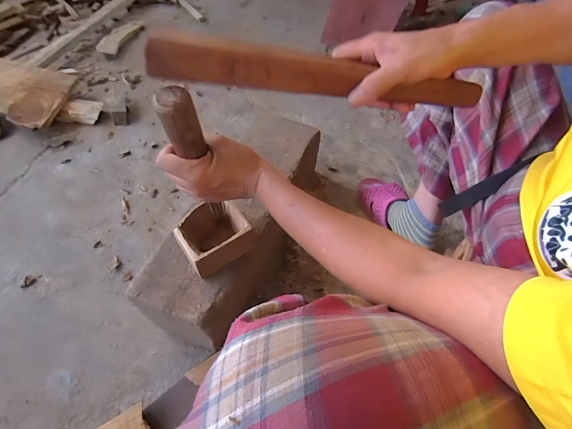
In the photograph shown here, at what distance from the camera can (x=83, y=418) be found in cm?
52.0

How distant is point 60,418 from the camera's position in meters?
0.521

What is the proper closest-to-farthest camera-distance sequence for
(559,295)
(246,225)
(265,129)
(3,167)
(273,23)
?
(559,295) → (246,225) → (265,129) → (3,167) → (273,23)

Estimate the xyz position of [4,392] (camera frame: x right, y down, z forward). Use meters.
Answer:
(-0.453, 0.286, 0.539)

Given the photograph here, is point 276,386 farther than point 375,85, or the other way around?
point 375,85

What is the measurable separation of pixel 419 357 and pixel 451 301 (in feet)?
0.222

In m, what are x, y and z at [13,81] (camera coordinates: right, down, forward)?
(-0.755, -0.372, 0.930)

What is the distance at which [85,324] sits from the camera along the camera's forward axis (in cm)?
60.4

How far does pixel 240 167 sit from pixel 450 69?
247 mm

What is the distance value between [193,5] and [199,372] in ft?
4.722

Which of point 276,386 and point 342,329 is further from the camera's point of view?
point 342,329

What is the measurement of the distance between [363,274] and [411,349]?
0.114 metres

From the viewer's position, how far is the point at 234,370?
15.1cm

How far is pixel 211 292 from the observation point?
49.3 centimetres

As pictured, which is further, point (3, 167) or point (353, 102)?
point (3, 167)

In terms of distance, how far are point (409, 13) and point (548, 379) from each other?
5.132ft

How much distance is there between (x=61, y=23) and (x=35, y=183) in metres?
0.850

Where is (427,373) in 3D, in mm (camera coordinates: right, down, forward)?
(72, 81, 163)

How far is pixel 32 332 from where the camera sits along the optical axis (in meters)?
0.592

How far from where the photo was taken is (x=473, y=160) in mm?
473

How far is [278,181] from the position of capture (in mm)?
366

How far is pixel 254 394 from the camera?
5.44 inches

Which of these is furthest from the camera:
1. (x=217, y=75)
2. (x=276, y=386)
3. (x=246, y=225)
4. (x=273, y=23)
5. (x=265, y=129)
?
(x=273, y=23)
